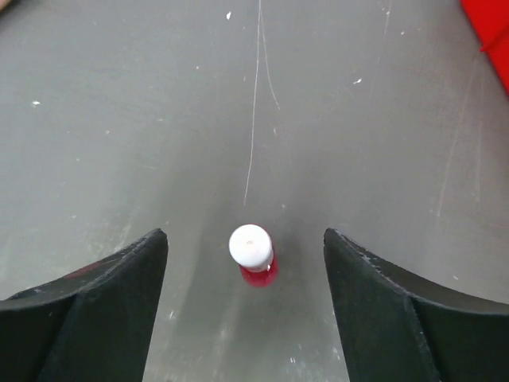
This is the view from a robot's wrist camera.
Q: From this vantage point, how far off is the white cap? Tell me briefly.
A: About 10.8 centimetres from the camera.
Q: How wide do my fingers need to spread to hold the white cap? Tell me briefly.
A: I'd say 1.5 centimetres.
